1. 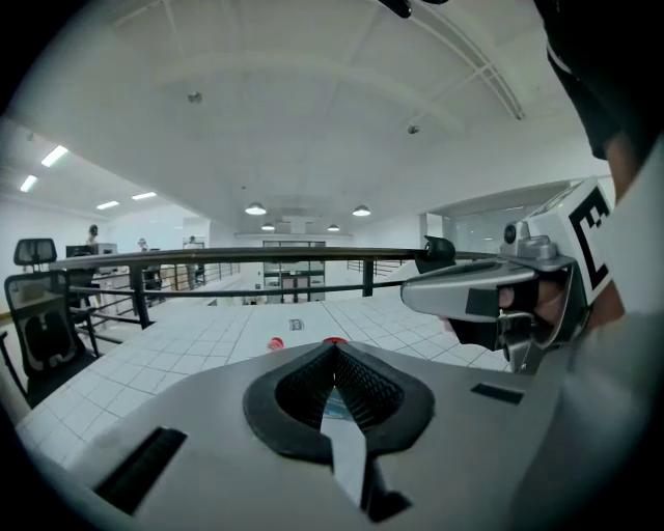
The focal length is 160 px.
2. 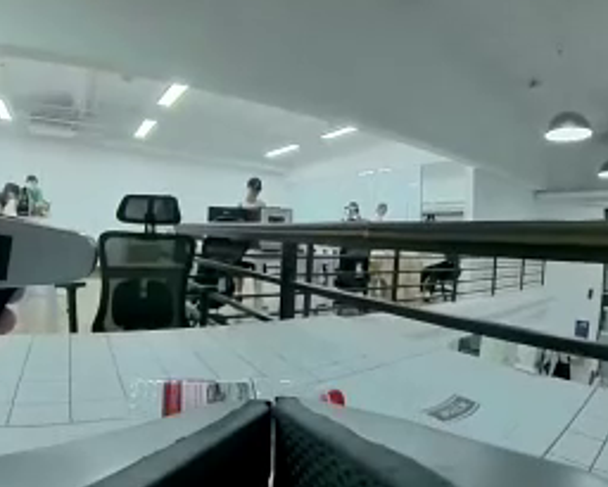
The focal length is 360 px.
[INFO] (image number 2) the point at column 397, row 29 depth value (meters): 3.6
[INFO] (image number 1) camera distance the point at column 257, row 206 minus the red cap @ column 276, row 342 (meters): 3.4
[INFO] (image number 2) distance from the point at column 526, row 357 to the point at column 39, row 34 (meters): 8.7
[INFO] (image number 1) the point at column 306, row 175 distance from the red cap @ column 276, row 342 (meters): 5.0
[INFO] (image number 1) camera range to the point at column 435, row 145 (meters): 2.9
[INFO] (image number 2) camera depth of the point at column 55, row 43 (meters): 1.9
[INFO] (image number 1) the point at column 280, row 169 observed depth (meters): 3.9
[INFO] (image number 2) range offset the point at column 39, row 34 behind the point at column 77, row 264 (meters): 1.7
